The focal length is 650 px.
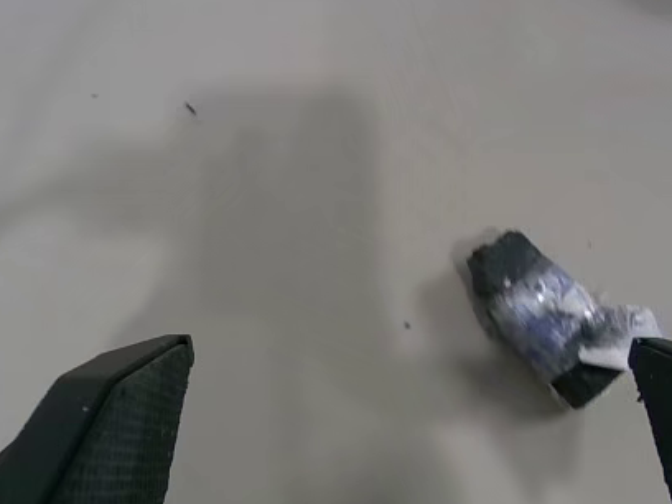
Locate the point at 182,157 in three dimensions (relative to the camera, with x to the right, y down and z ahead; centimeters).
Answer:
(-3.6, -2.2, 15.6)

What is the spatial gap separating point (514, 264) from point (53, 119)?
0.373 ft

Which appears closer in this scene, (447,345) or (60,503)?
(60,503)

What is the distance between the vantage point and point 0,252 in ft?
0.498

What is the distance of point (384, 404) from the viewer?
0.135 metres

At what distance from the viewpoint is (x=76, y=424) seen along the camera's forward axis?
6.8 cm

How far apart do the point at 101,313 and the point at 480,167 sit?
9.2 centimetres

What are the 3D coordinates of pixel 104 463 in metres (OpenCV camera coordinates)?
(-0.025, 0.023, 0.069)

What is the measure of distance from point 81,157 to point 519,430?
0.118 meters

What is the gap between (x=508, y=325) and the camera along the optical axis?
0.431 ft

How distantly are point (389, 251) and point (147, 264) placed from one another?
5.4 centimetres

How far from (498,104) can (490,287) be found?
4.8 cm

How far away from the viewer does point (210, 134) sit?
0.518 ft

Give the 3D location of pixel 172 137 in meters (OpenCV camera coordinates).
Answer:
(-0.038, -0.027, 0.158)

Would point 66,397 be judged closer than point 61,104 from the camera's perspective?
Yes

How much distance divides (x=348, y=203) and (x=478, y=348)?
44 mm

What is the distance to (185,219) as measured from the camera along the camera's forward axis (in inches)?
5.95

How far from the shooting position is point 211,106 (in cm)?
16.0

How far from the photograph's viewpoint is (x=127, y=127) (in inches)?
6.29

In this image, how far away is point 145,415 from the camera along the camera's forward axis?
3.26 inches

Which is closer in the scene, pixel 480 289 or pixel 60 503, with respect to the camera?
pixel 60 503
